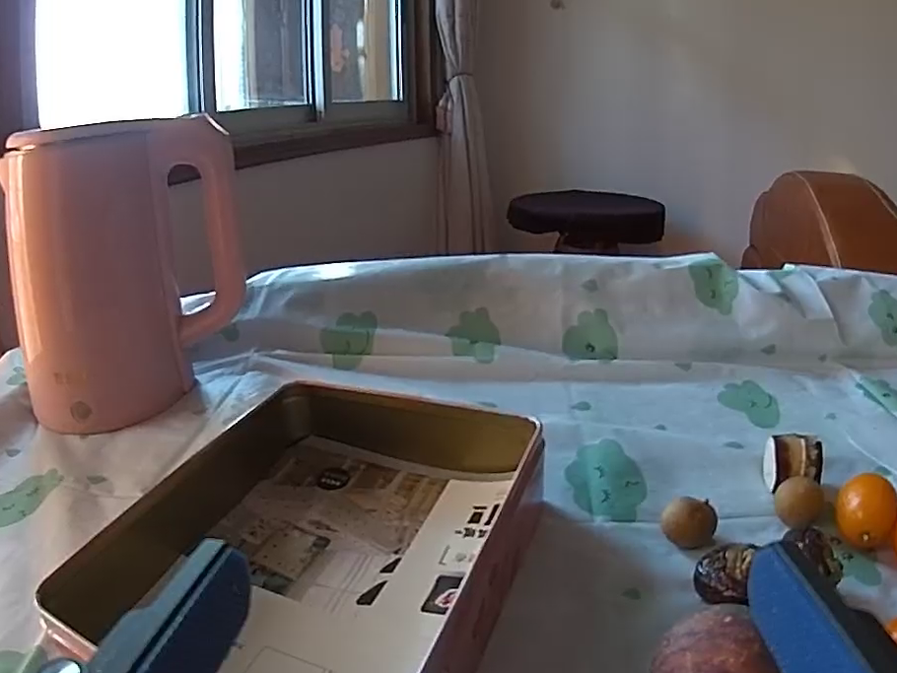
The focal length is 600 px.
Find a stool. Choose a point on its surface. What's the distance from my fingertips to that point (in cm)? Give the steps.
Where the fingertips would meet: pixel (496, 531), depth ≈ 13.1 cm
Stool: pixel (588, 218), depth ≈ 203.9 cm
Ahead = object depth − fingertip depth = 203.9 − 13.1 = 190.8 cm
Right of the fingertips ≈ 31.8 cm
Down from the fingertips ≈ -58.1 cm
Straight-line distance = √(ahead² + right² + down²) = √(190.8² + 31.8² + (-58.1)²) = 202.0 cm
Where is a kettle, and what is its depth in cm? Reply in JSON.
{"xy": [106, 334], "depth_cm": 35.0}
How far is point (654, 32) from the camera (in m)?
2.165
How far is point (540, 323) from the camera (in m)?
0.473
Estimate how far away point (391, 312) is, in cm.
47.3
